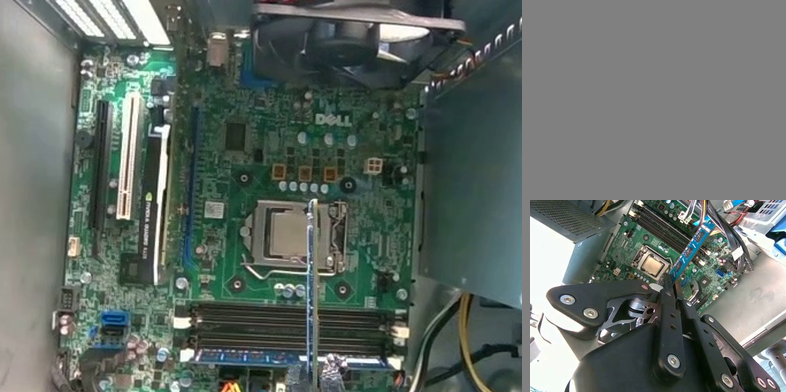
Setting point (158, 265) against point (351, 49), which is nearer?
point (351, 49)

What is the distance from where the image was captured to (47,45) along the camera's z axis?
0.29m

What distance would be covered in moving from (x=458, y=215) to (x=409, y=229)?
0.179 feet

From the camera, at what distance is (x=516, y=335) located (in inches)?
13.05

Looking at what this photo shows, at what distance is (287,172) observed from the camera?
32.6 centimetres

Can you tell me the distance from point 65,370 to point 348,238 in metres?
0.21

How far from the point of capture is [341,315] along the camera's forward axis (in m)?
0.32

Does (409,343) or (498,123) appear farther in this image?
(409,343)

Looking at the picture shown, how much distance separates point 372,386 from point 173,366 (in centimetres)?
14.2

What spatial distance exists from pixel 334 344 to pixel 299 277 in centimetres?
5.2

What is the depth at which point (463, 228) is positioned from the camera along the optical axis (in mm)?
265

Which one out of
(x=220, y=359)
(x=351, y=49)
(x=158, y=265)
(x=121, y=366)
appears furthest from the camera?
(x=121, y=366)

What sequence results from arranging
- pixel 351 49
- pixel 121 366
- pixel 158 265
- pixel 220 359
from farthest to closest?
1. pixel 121 366
2. pixel 220 359
3. pixel 158 265
4. pixel 351 49

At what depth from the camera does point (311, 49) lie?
23.2 centimetres

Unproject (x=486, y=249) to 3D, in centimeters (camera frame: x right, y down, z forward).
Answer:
(12.0, 2.9, 23.4)

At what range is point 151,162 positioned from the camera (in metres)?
0.26

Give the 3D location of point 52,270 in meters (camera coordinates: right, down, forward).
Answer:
(-0.138, 0.050, 0.307)

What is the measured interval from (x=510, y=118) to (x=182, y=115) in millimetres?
180

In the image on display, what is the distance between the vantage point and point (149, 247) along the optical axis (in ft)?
0.83

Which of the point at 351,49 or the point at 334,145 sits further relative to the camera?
the point at 334,145

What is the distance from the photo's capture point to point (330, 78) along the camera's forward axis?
0.28 meters

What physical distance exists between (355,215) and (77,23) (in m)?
0.23

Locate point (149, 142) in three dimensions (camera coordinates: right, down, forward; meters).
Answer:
(-0.062, -0.030, 0.260)
